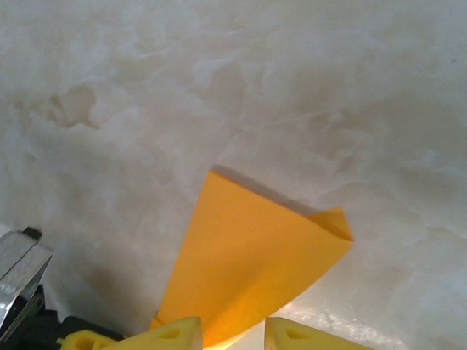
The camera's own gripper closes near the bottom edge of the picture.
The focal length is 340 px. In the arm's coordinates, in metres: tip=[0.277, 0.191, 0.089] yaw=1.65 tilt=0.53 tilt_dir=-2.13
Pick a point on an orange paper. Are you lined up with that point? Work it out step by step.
Orange paper: at (251, 254)
Going straight down, the gripper lands at: (301, 257)
Gap right in the image ≈ -0.026 m
Gap up in the image ≈ -0.001 m
Image right, in the arm's axes = (cos(yaw), sin(yaw)) = (cos(1.65), sin(1.65)) = (-0.079, 0.997)
Image up, in the arm's axes = (-sin(yaw), cos(yaw)) = (-0.997, -0.079)
Move = gap right · image right + gap up · image up = -0.026 · (-0.079, 0.997) + (-0.001) · (-0.997, -0.079) = (0.003, -0.026) m
Target = tip + move = (0.277, 0.191) + (0.003, -0.026) = (0.280, 0.165) m
Length of the move = √(0.003² + (-0.026)²) = 0.026 m
Lined up (within 0.02 m)? 0.026 ≥ 0.02, so no
